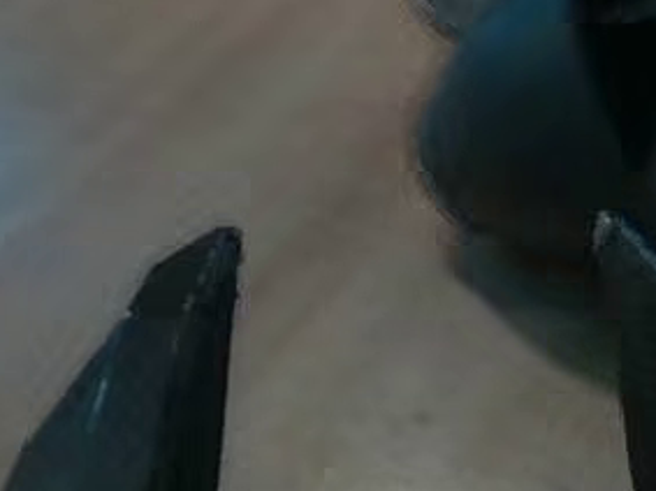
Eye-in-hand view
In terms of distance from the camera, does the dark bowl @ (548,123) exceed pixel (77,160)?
No.
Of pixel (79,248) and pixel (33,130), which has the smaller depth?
Pixel (79,248).
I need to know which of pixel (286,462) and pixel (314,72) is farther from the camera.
Pixel (314,72).
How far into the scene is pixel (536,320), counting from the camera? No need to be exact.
10 in.
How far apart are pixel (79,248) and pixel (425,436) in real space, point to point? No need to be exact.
5 in.
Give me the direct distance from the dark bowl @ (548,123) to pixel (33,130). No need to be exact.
8 in.
